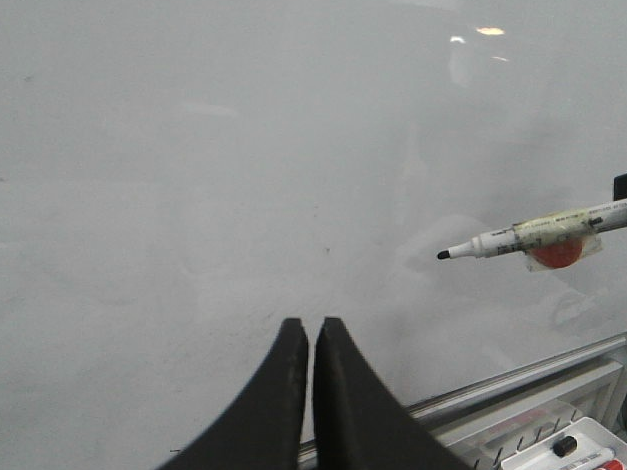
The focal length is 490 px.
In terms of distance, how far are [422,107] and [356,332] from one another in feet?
0.451

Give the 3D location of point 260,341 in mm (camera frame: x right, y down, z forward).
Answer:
(-28, 55, 260)

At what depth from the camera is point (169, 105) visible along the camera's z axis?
189mm

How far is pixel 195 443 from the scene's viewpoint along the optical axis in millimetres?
68

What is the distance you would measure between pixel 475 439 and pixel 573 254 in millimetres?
241

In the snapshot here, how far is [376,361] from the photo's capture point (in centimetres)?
32.6

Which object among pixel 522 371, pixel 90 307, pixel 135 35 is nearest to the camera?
pixel 135 35

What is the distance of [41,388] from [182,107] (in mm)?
126

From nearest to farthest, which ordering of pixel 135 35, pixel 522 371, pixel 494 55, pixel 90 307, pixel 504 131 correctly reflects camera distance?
pixel 135 35, pixel 90 307, pixel 494 55, pixel 504 131, pixel 522 371

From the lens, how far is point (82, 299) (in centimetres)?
19.8

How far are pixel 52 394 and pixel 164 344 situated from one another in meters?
0.047

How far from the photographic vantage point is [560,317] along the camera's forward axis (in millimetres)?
469

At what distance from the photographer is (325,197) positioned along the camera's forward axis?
249 mm

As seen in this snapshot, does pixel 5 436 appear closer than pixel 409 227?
Yes

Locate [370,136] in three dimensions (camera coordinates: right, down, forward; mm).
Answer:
(29, -51, 252)

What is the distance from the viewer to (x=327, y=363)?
0.302 feet

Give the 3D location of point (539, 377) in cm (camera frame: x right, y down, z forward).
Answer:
(21.4, 13.4, 47.7)

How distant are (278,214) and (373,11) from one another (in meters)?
0.105

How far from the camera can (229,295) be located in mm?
237

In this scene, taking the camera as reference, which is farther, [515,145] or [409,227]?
[515,145]

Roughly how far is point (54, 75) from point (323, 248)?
0.480ft

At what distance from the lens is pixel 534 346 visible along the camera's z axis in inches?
18.04

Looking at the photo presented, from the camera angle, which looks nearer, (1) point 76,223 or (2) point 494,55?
(1) point 76,223
